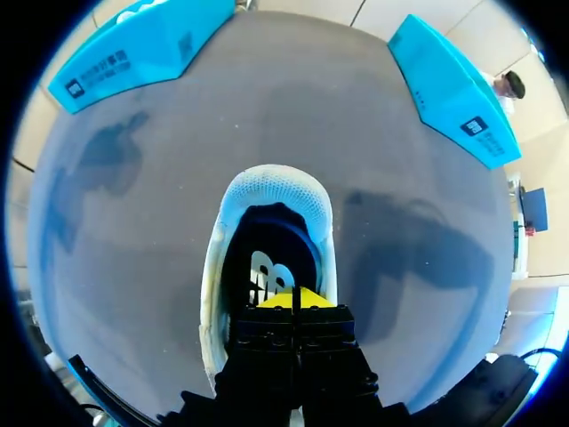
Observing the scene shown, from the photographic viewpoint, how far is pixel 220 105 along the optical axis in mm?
184

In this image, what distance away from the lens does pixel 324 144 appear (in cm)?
20.2

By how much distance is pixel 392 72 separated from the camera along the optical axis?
10.39 inches

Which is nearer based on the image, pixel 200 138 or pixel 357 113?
pixel 200 138

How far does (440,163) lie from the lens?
0.246 meters

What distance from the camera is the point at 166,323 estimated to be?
0.142 m

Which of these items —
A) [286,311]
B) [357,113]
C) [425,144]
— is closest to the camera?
[286,311]

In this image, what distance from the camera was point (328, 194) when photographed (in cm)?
19.5

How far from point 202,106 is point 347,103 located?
0.631 ft

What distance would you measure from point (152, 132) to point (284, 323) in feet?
0.817

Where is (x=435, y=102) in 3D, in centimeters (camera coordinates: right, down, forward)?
(23.6, -19.8, 20.6)

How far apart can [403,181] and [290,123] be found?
163mm

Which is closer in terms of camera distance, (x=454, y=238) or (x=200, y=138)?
(x=200, y=138)

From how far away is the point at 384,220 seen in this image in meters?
0.205

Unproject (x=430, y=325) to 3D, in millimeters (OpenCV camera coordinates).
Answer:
(213, 169, 204)

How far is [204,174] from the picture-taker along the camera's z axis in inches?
6.75

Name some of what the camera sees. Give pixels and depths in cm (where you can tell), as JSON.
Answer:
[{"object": "black insole", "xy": [267, 258], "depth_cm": 10.4}, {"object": "shoe", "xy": [267, 191]}]

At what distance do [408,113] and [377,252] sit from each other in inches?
9.85
